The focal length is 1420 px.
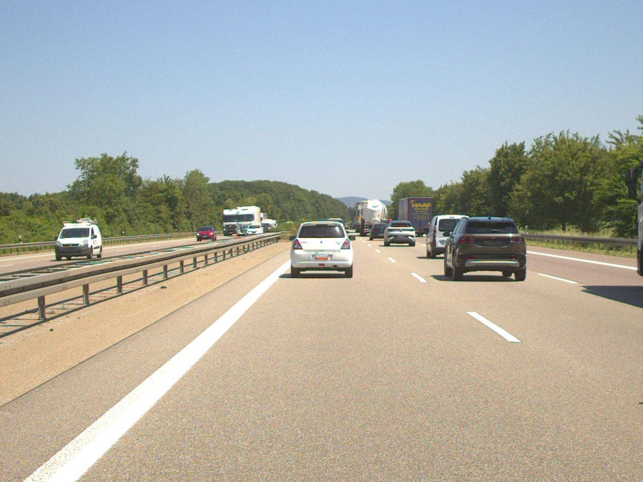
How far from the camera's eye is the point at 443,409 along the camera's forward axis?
11661 mm

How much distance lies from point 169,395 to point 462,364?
3871 millimetres

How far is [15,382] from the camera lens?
44.0 feet

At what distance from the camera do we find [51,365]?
15011 mm

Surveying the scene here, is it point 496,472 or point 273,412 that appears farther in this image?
point 273,412

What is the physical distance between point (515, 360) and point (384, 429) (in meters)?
5.32

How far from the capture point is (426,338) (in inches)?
732

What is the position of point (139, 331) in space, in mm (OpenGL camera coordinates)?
(-2489, -1230, -19523)

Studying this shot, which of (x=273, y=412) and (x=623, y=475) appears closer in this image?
(x=623, y=475)

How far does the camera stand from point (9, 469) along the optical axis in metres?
8.79

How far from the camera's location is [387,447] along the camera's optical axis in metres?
9.64

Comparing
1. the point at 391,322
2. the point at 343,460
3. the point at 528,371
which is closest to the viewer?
the point at 343,460

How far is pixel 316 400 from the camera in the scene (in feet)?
39.9

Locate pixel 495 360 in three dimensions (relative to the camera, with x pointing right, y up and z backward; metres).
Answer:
(1.90, -1.30, -15.54)

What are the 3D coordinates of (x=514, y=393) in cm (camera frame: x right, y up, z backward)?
(171, -135, -1260)

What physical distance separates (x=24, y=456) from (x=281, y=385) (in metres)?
4.37

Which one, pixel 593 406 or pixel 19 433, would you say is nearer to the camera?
pixel 19 433

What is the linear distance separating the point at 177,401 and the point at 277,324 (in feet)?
28.6

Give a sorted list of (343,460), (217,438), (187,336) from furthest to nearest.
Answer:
(187,336) → (217,438) → (343,460)

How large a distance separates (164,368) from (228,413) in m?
3.57

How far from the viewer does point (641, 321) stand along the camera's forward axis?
21703mm

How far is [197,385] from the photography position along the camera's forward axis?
1340cm

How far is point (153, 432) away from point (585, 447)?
3.08 metres
